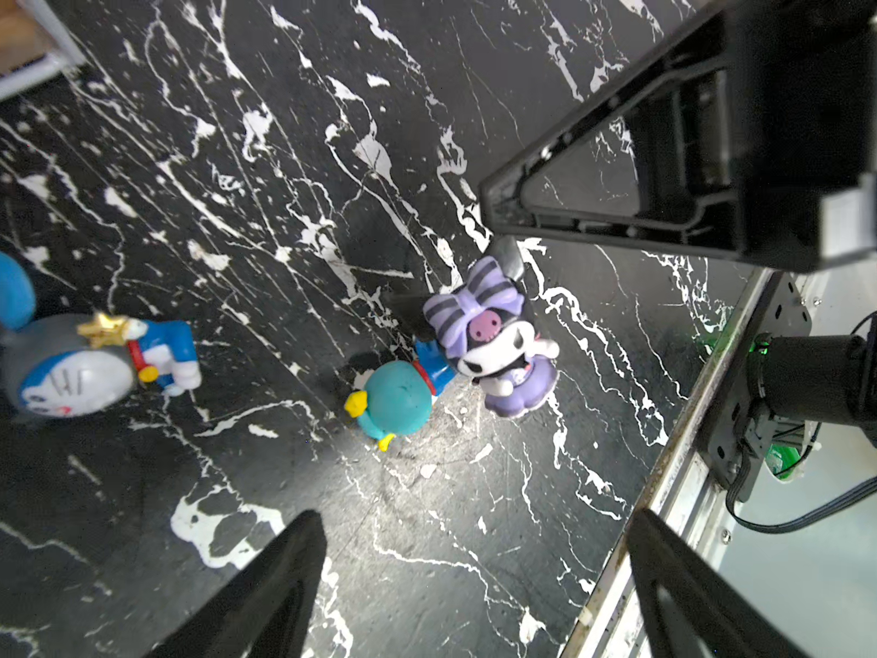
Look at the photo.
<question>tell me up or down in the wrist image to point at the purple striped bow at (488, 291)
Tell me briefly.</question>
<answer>Up.</answer>
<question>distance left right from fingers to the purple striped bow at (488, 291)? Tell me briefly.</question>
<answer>I'd say 0.003 m right.</answer>
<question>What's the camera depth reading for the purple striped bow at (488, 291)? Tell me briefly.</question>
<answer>It's 0.126 m away.</answer>
